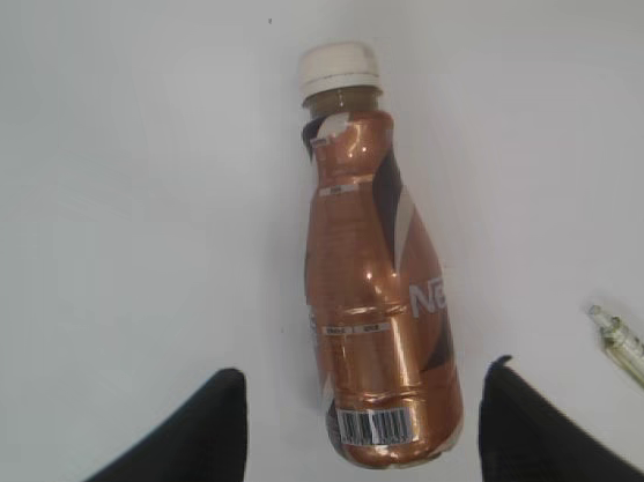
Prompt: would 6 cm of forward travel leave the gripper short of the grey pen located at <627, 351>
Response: yes

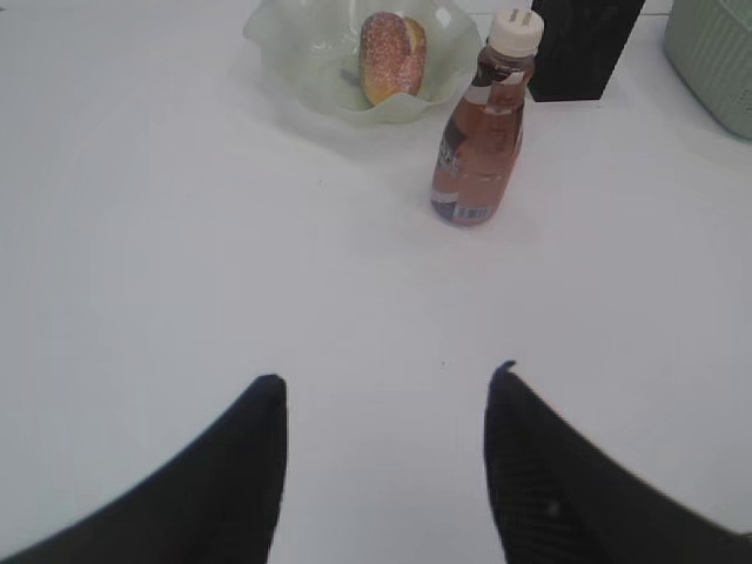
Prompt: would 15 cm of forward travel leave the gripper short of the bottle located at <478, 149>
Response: yes

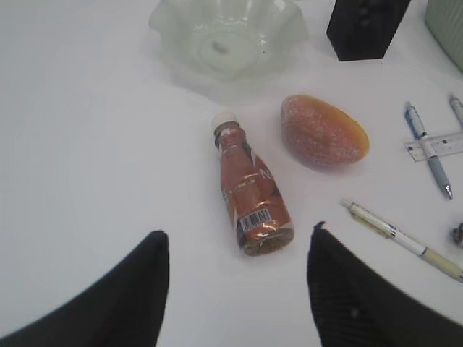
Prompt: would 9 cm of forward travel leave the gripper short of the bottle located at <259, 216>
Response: yes

